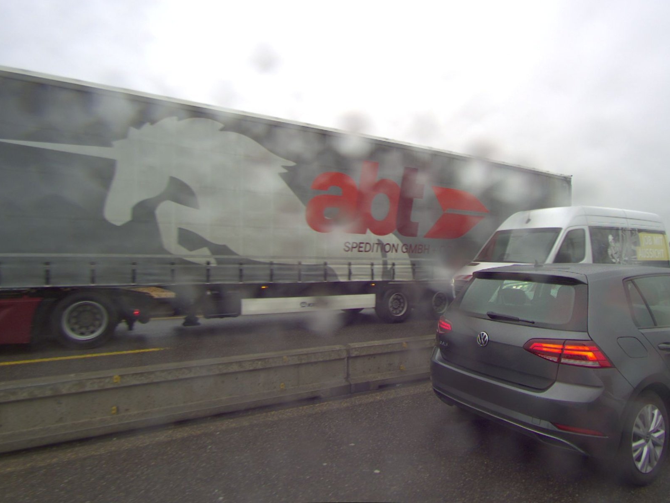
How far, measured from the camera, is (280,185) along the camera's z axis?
27.0ft

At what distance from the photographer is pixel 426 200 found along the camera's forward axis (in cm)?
997

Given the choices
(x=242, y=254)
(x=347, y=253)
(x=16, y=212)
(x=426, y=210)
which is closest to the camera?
(x=16, y=212)

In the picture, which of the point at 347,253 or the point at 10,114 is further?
the point at 347,253

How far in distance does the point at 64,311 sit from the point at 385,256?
608 centimetres

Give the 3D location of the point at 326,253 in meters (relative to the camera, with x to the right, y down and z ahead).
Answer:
(-0.16, 0.05, 8.70)

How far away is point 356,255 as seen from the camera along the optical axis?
905 centimetres

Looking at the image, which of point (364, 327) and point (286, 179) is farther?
point (364, 327)

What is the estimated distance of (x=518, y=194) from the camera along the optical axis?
11410 mm

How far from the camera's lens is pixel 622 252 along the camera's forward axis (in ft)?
28.3

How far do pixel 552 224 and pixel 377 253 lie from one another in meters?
4.06

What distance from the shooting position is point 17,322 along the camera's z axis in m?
6.31

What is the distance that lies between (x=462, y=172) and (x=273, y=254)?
539 centimetres

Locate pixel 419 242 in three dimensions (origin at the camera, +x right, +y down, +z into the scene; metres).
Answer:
(2.01, -0.21, 9.66)

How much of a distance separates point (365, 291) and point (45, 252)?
5.88m

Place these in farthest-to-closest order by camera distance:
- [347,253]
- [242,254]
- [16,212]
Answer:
[347,253], [242,254], [16,212]

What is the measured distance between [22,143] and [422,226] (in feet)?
24.8

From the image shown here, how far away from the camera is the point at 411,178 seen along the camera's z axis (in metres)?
9.74

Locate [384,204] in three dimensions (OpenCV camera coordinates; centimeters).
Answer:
(113, -103, 942)

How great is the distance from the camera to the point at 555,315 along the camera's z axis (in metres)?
2.46

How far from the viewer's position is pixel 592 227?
26.7 feet

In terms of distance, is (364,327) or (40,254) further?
(364,327)

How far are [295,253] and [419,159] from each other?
3708mm
